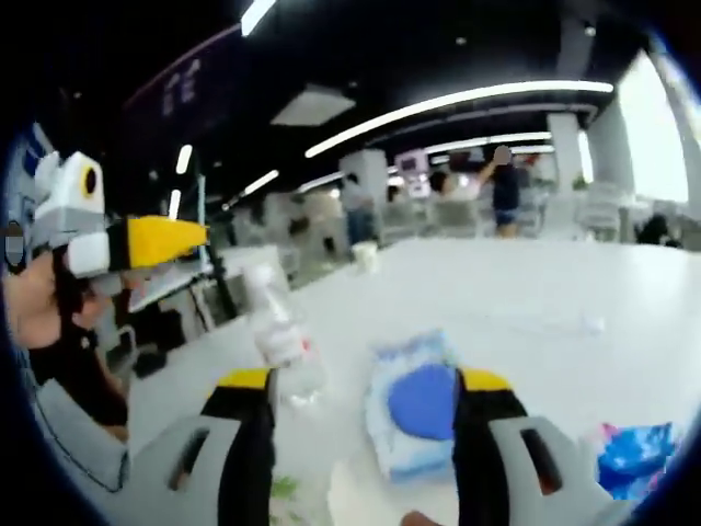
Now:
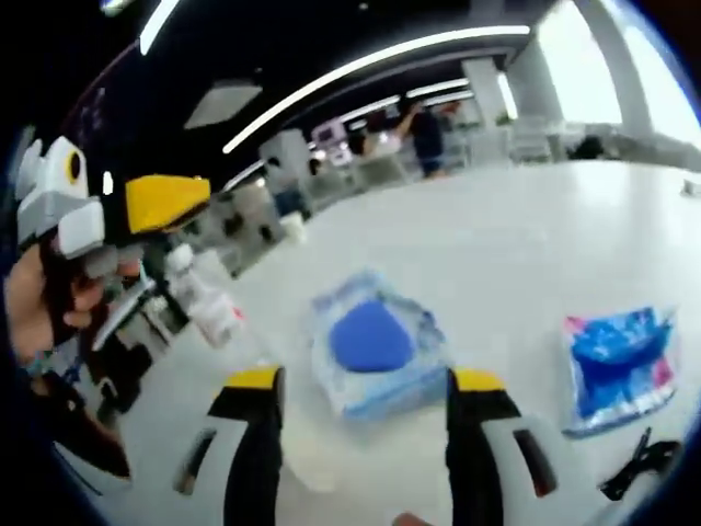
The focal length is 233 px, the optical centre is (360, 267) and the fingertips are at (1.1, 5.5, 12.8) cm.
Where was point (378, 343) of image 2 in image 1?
[435, 412]
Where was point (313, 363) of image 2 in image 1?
[368, 413]
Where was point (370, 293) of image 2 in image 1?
[436, 358]
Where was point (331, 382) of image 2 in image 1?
[382, 439]
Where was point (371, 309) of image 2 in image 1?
[434, 374]
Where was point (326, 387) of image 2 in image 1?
[377, 442]
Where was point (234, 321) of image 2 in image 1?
[299, 353]
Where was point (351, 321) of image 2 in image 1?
[412, 381]
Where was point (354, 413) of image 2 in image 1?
[401, 477]
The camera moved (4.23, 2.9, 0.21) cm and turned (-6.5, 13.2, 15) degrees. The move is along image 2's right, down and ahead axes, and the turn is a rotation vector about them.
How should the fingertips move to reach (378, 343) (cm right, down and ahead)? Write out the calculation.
Same point in image 1: (435, 412)
Lens distortion: too large to triangulate
Depth by eye ≈ 21.8 cm
Right of the camera ≈ 1.7 cm
Down from the camera ≈ 7.4 cm
Offset = (right, down, depth) - fingertips = (1.7, 7.4, 21.8) - (1.1, 5.5, 12.8) = (0.6, 1.9, 9.0) cm
Between the fingers? no
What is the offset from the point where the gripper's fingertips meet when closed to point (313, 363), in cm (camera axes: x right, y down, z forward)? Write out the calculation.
Same point in image 1: (368, 413)
Lens distortion: too large to triangulate
Depth by eye ≈ 22.1 cm
Right of the camera ≈ -4.8 cm
Down from the camera ≈ 9.8 cm
Offset = (right, down, depth) - fingertips = (-4.8, 9.8, 22.1) - (1.1, 5.5, 12.8) = (-5.9, 4.3, 9.3) cm
Between the fingers? no
